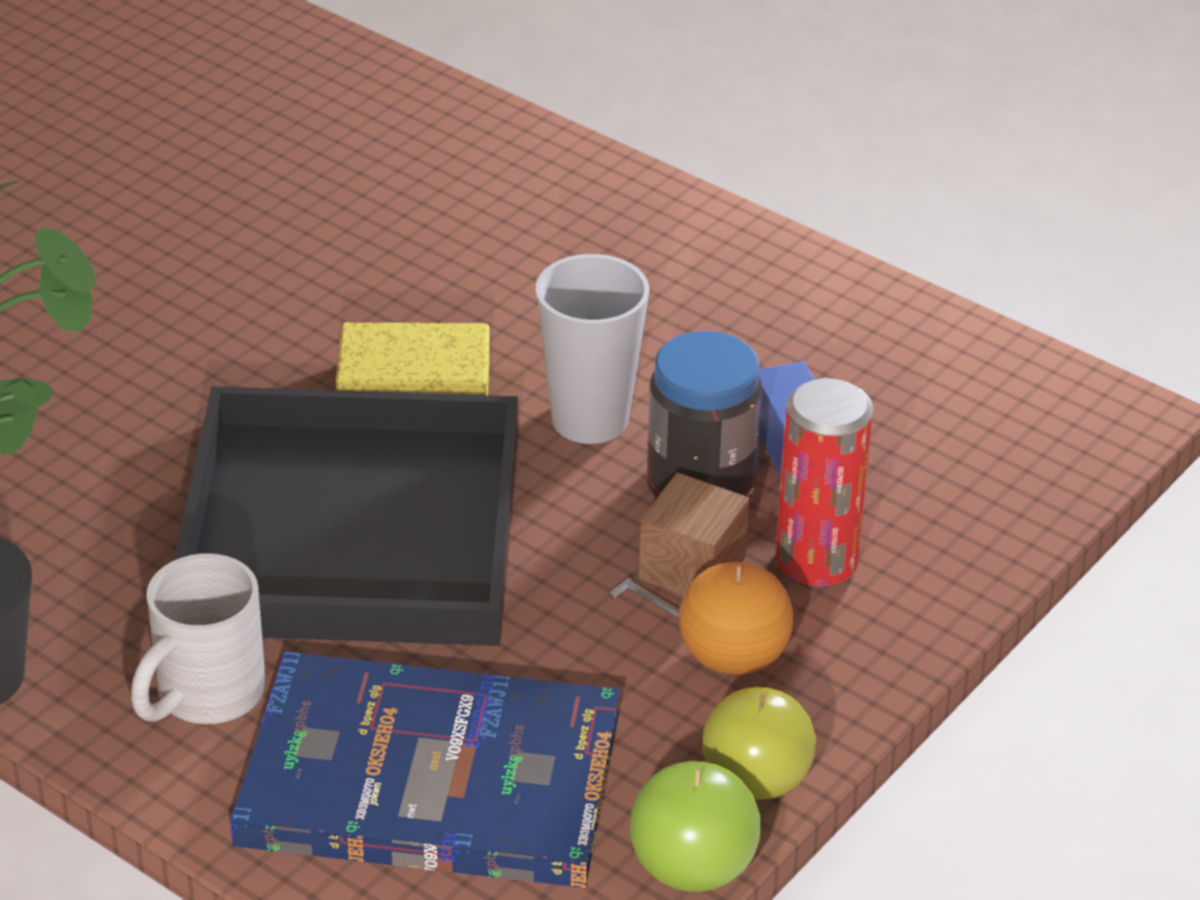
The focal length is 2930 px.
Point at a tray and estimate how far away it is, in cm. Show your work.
Position in the image: (360, 510)
Edge pixels: (185, 510), (510, 521)
Apparent size = sqrt((510 - 185)^2 + (521 - 510)^2) = 325 px
Actual size: about 20.7 cm
Depth = focal length * actual size / apparent size = 2930 * 20.7 / 325 = 186.6 cm
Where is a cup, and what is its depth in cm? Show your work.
Position in the image: (591, 342)
Edge pixels: (592, 254), (592, 443)
Apparent size = 443 - 254 = 189 px
Actual size: about 12.6 cm
Depth = focal length * actual size / apparent size = 2930 * 12.6 / 189 = 195.3 cm
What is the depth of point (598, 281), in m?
1.944
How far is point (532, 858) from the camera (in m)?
1.653
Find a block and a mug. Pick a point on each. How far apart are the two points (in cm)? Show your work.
Block: at (691, 532), depth: about 181.8 cm
Mug: at (202, 642), depth: about 171.2 cm
Offset in the image plane: about 29.6 cm
Depth offset = 181.8 - 171.2 = 10.6 cm
Distance = sqrt(offset in the image plane^2 + depth offset^2) = sqrt(29.6^2 + 10.6^2) = 31.4 cm
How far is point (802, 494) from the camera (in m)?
1.805
